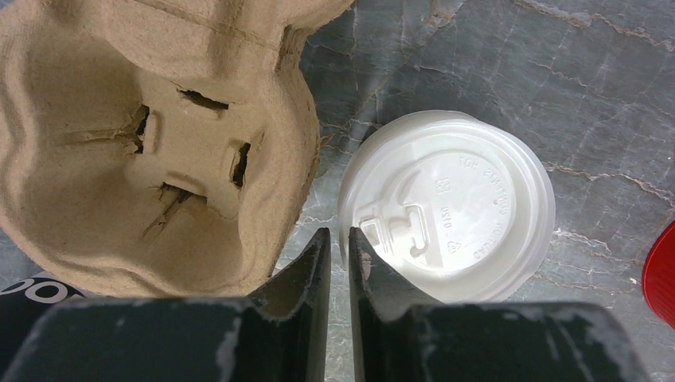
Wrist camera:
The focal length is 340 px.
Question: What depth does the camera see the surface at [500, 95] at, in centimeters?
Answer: 17.1

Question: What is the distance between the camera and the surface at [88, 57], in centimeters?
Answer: 11.8

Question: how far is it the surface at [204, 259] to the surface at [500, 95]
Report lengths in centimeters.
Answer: 15.9

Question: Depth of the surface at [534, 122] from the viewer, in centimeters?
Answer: 17.5

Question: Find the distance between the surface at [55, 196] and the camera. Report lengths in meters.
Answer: 0.131

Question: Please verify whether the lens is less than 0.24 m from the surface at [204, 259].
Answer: yes

